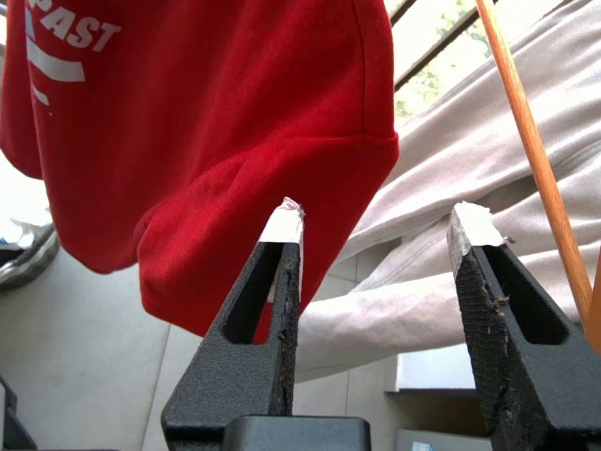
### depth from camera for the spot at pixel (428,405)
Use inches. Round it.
Roughly 50 in.

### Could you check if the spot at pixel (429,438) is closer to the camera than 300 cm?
yep

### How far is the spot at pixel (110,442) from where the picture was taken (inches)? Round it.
The depth is 40 in.

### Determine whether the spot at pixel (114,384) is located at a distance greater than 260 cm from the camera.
nope

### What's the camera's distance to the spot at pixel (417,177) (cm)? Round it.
53 cm, roughly.

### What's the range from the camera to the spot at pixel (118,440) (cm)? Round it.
About 103 cm.

